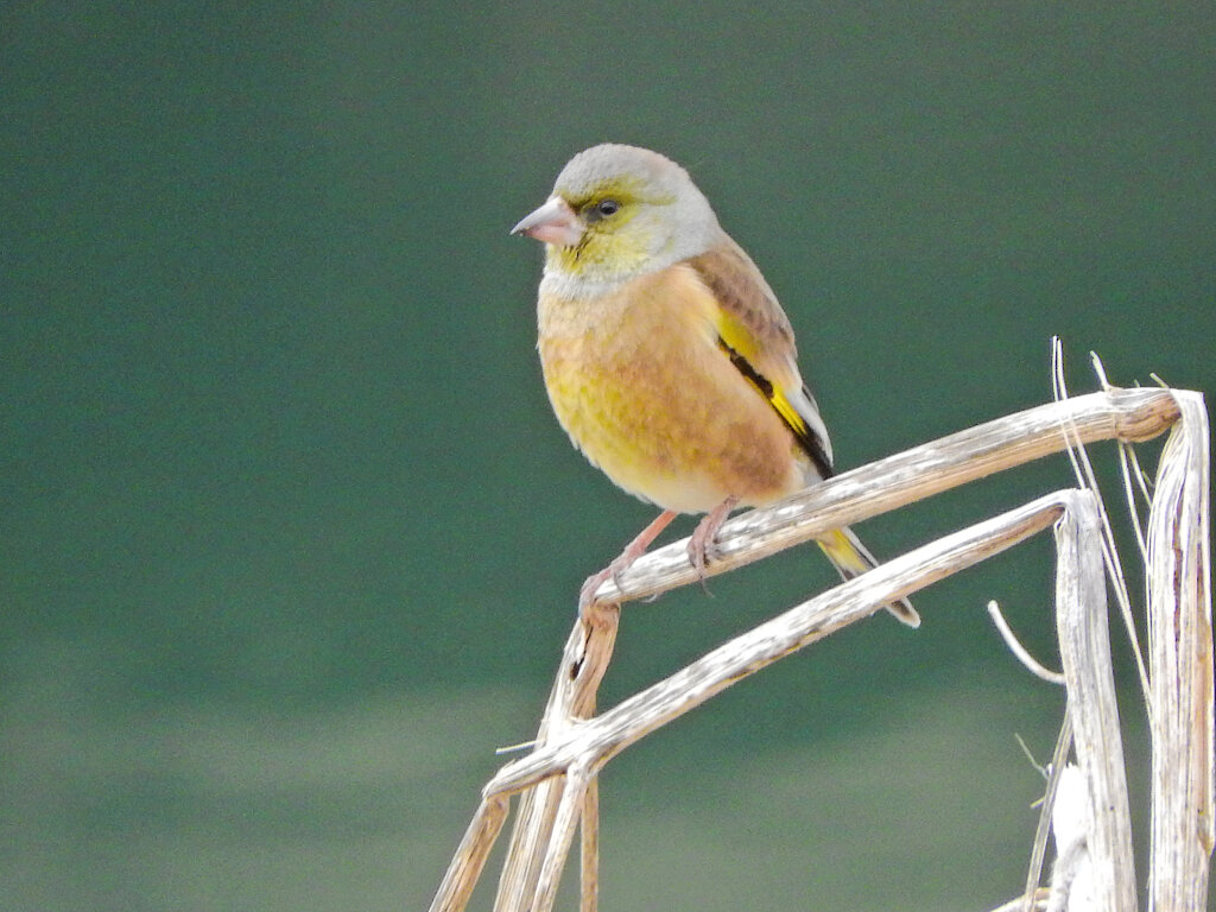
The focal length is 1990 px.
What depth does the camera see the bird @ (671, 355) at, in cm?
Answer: 43.5
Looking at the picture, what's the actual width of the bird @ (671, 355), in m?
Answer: 0.055
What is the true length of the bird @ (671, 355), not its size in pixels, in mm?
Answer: 128
